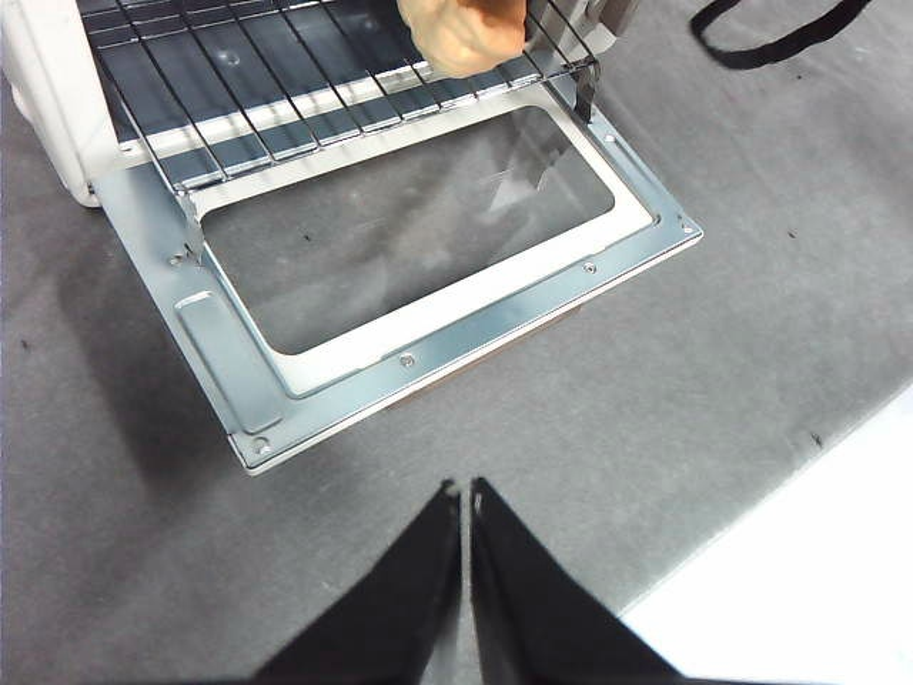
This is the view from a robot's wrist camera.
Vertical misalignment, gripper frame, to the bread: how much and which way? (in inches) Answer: up: 4.1
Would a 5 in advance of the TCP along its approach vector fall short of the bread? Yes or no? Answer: yes
